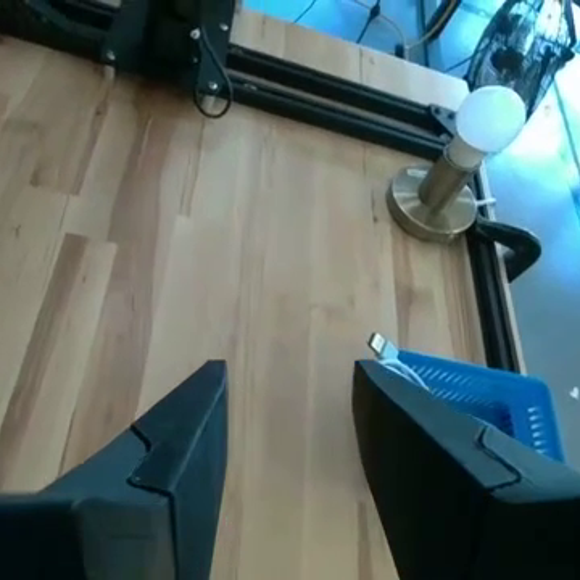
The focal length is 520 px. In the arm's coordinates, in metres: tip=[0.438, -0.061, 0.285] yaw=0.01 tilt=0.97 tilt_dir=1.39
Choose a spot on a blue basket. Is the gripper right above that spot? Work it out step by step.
Blue basket: pixel (477, 397)
Going straight down, the gripper lands at: (143, 555)
Offset right in the picture ≈ 0.272 m
Offset up in the picture ≈ 0.132 m
Picture right, in the arm's axes = (cos(yaw), sin(yaw)) = (cos(0.01), sin(0.01)) = (1.000, 0.010)
Picture up, in the arm's axes = (-sin(yaw), cos(yaw)) = (-0.010, 1.000)
Move = offset right × picture right + offset up × picture up = 0.272 × (1.000, 0.010) + 0.132 × (-0.010, 1.000) = (0.271, 0.135) m
New position = tip + move = (0.438, -0.061) + (0.271, 0.135) = (0.709, 0.074) m
Distance to move = √(0.271² + 0.135²) = 0.303 m
Lined up (within 0.02 m)? 0.303 ≥ 0.02, so no
